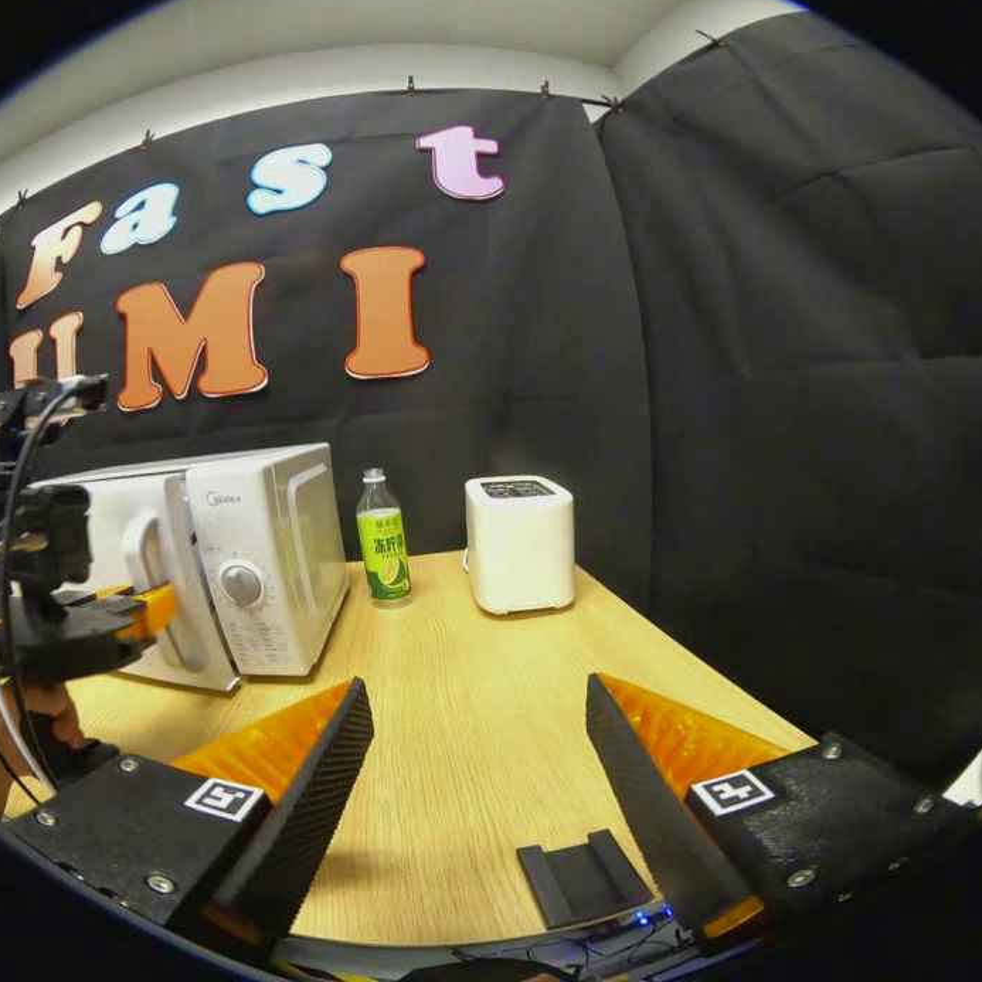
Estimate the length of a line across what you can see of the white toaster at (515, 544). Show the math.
Actual size ≈ 12.6 cm
Opposite edges: (466, 546), (574, 543)
Apparent size = sqrt((574 - 466)^2 + (546 - 543)^2) = 108 px
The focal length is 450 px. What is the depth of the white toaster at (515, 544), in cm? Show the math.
Depth = focal length * actual size / apparent size = 450 * 12.6 / 108 = 52.5 cm
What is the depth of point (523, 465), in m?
0.89
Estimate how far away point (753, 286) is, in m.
0.62
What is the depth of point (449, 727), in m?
0.32
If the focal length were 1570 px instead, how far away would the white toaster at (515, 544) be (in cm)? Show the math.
Depth = focal length * actual size / apparent size = 1570 * 12.6 / 108 = 183.2 cm
